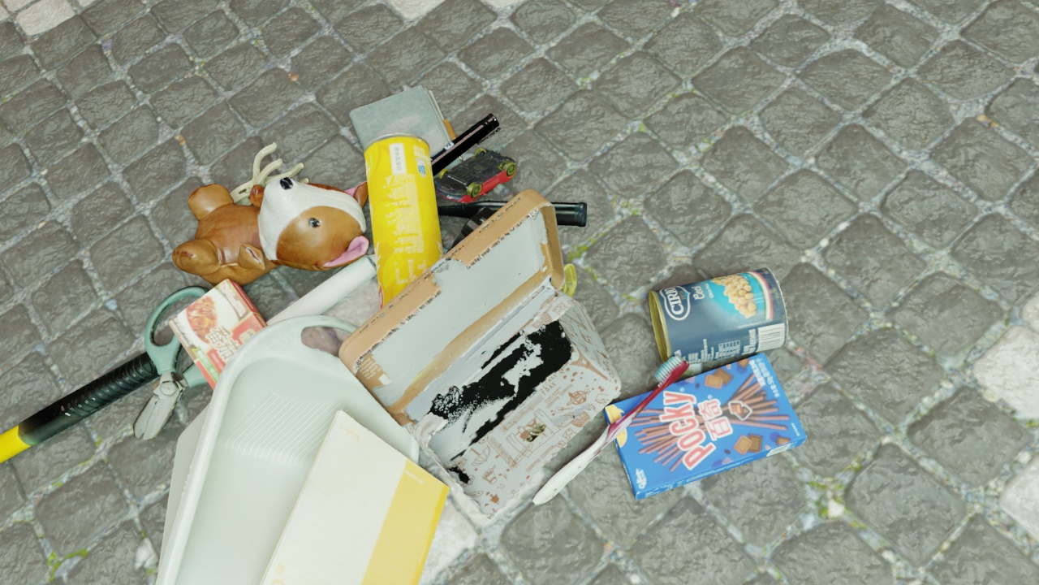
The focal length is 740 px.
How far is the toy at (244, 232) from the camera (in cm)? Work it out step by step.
Edges: (172, 258), (368, 241)
Real size parallel to the image plane: about 21.1 cm
Size in pixels = sqrt((368 - 172)^2 + (258 - 241)^2) = 197 px
Depth = focal length * real size / size in pixels = 740 * 21.1 / 197 = 79.3 cm
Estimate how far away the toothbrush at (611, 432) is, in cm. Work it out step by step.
Edges: (532, 502), (683, 360)
Real size parallel to the image plane: about 18.4 cm
Size in pixels = sqrt((683 - 532)^2 + (502 - 360)^2) = 207 px
Depth = focal length * real size / size in pixels = 740 * 18.4 / 207 = 65.8 cm
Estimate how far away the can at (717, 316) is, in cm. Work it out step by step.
Edges: (653, 331), (784, 304)
Real size parallel to the image plane: about 12.3 cm
Size in pixels = sqrt((784 - 653)^2 + (331 - 304)^2) = 134 px
Depth = focal length * real size / size in pixels = 740 * 12.3 / 134 = 67.9 cm
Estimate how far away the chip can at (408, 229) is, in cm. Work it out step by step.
Edges: (387, 135), (407, 287)
Real size parallel to the image plane: about 15.2 cm
Size in pixels = sqrt((407 - 387)^2 + (287 - 135)^2) = 153 px
Depth = focal length * real size / size in pixels = 740 * 15.2 / 153 = 73.5 cm
